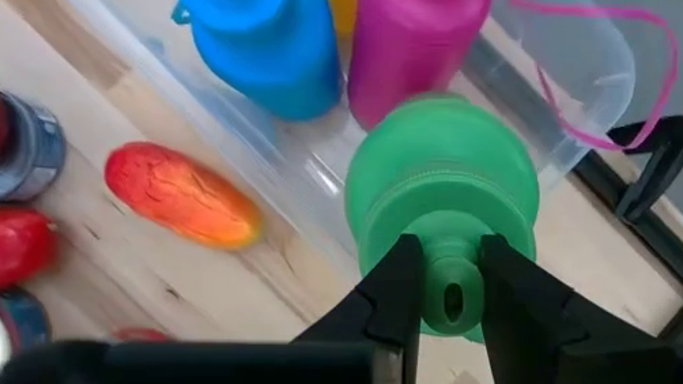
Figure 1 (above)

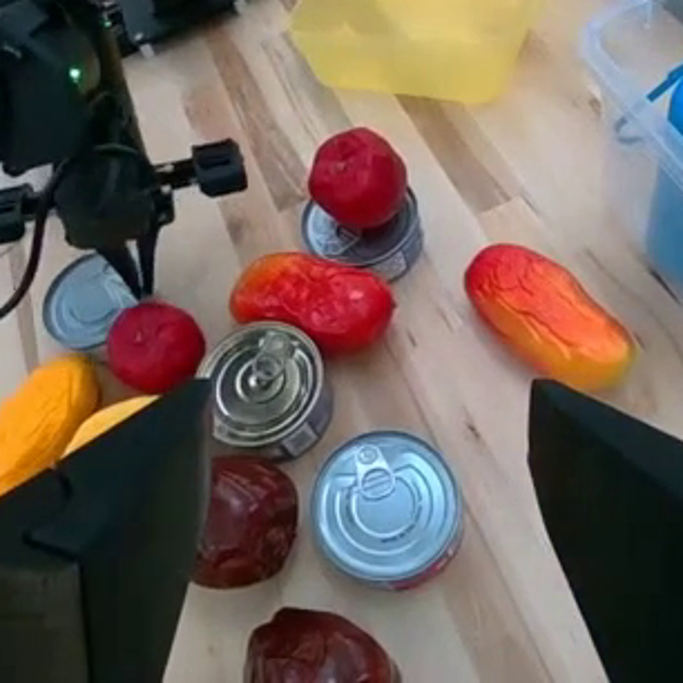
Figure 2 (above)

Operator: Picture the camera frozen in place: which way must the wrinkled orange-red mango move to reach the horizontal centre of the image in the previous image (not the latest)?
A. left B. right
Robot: B. right
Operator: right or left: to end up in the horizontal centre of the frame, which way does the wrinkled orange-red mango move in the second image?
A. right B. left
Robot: B. left
